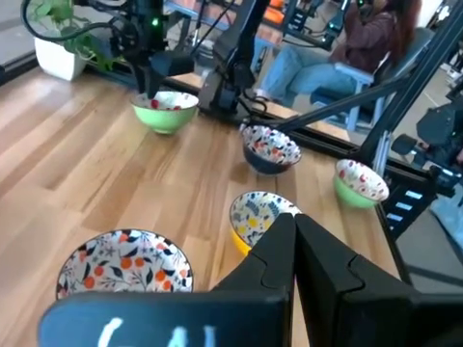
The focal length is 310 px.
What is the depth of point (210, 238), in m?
0.444
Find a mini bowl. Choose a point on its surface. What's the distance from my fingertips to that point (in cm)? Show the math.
Where the fingertips would meet: pixel (298, 230), depth ~ 11.0 cm
Mini bowl: pixel (362, 189), depth ~ 66.4 cm
Ahead = object depth - fingertip depth = 66.4 - 11.0 = 55.4 cm
Right of the fingertips ~ 18.7 cm
Down from the fingertips ~ 0.9 cm
Distance = sqrt(ahead**2 + right**2 + down**2) = sqrt(55.4**2 + 18.7**2 + 0.9**2) = 58.5 cm
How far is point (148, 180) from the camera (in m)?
0.483
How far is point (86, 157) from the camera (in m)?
0.471
